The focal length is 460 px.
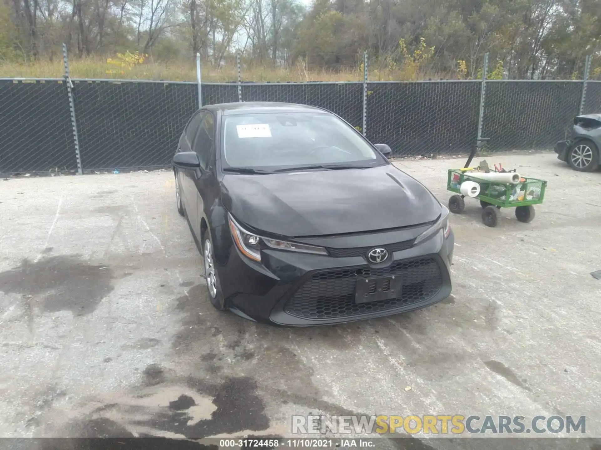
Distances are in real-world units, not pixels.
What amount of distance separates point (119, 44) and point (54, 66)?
2020 centimetres

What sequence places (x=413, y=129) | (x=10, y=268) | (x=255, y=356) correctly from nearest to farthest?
(x=255, y=356), (x=10, y=268), (x=413, y=129)

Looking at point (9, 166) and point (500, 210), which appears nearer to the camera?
point (500, 210)

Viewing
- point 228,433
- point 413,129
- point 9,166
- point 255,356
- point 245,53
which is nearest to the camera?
point 228,433

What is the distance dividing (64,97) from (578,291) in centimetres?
895

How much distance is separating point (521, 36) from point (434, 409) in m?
21.9

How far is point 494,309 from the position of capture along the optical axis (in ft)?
12.4

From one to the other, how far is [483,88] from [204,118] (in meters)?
8.36

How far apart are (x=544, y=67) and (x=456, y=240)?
1868 centimetres

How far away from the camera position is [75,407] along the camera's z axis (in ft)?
8.58

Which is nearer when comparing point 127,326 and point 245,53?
point 127,326

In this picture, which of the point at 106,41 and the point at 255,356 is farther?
the point at 106,41

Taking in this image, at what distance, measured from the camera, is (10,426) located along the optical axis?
2.46 m

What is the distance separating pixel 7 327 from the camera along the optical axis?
11.4 ft

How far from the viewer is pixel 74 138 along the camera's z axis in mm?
9008

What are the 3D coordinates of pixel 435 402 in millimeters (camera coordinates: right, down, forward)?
(790, 1036, 2672)

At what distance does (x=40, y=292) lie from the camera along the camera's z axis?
4082mm

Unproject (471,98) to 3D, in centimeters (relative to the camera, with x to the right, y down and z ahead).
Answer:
(413, -307, 1109)

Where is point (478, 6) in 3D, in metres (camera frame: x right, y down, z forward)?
(8.24, -10.14, 21.20)

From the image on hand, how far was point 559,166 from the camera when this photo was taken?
10211mm

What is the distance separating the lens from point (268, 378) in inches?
113

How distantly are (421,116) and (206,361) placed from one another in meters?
9.23

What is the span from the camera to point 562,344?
3260 millimetres
